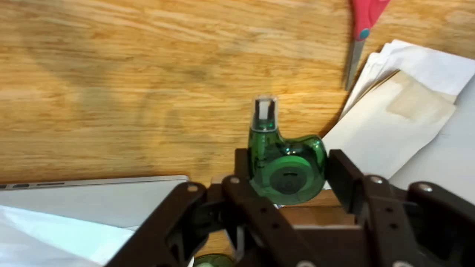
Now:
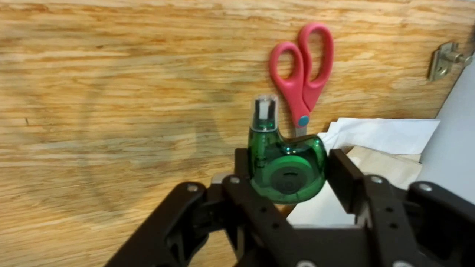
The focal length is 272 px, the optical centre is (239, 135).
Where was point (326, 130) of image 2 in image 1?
[379, 50]
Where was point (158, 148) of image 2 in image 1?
[242, 37]
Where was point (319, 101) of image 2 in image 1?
[380, 19]
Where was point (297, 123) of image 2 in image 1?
[358, 36]
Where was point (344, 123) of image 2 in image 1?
[397, 45]
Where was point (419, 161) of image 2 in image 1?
[454, 103]
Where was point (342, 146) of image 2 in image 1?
[390, 70]
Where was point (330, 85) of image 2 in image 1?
[393, 4]
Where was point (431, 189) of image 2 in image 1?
on the gripper
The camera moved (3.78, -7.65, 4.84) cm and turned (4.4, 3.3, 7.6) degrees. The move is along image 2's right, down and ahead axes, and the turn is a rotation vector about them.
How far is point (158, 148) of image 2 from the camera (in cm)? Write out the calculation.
Match in image 1: (242, 37)
Lens distortion: small
With the camera's turn undone = (242, 37) rotated by (-4.4, -3.3, -7.6) degrees = (215, 61)
Shift in y = 61 − 148 = -87 px
Pixels from centre = 61 − 135 = -74 px
Depth = (focal length × move down − pixels from centre × move ahead) ÷ shift = (272 × (-7.65) − (-74) × 4.84) ÷ (-87) = (-2080.8 − (-358.16)) ÷ (-87) = -1722.64 ÷ (-87) = 19.8 cm
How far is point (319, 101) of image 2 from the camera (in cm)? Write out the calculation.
Match in image 1: (380, 19)
Lens distortion: small
With the camera's turn undone = (380, 19) rotated by (-4.4, -3.3, -7.6) degrees = (343, 30)
Shift in y = 30 − 101 = -71 px
Pixels from centre = 30 − 135 = -105 px
Depth = (focal length × move down − pixels from centre × move ahead) ÷ shift = (272 × (-7.65) − (-105) × 4.84) ÷ (-71) = (-2080.8 − (-508.2)) ÷ (-71) = -1572.6 ÷ (-71) = 22.1 cm
